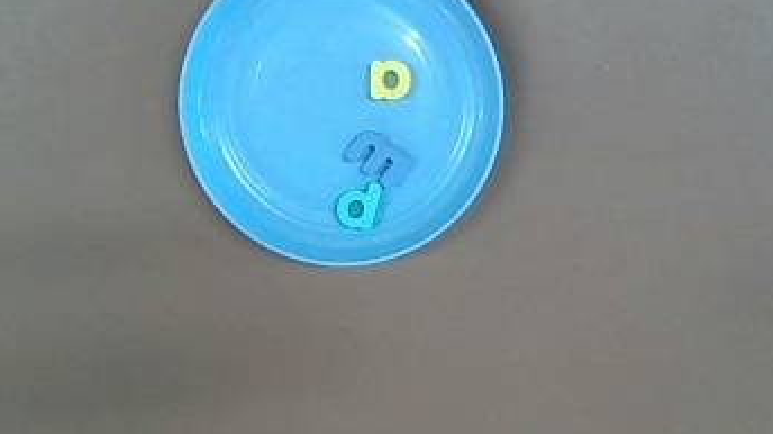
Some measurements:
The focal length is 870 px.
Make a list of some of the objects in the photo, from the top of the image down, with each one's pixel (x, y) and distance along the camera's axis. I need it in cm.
1. yellow letter: [389, 79], 54.4 cm
2. blue letter: [378, 158], 55.0 cm
3. teal letter: [358, 210], 55.3 cm

